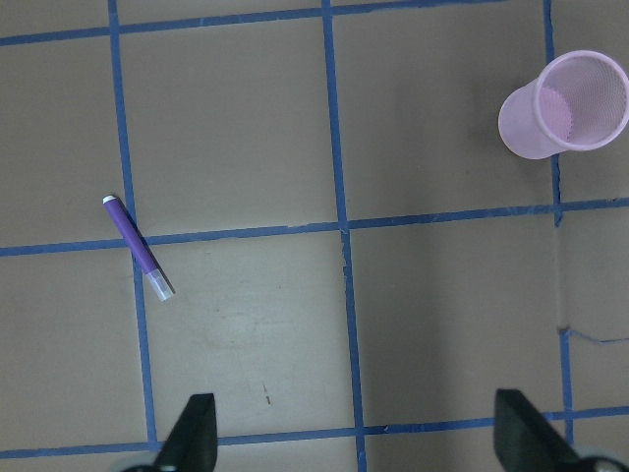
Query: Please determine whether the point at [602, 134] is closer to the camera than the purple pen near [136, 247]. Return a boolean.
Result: true
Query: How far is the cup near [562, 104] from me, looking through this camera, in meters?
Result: 0.506 m
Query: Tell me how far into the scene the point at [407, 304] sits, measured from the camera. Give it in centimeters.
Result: 52.5 cm
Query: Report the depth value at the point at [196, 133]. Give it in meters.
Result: 0.521 m
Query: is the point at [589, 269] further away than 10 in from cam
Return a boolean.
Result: true
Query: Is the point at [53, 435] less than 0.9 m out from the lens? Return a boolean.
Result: true
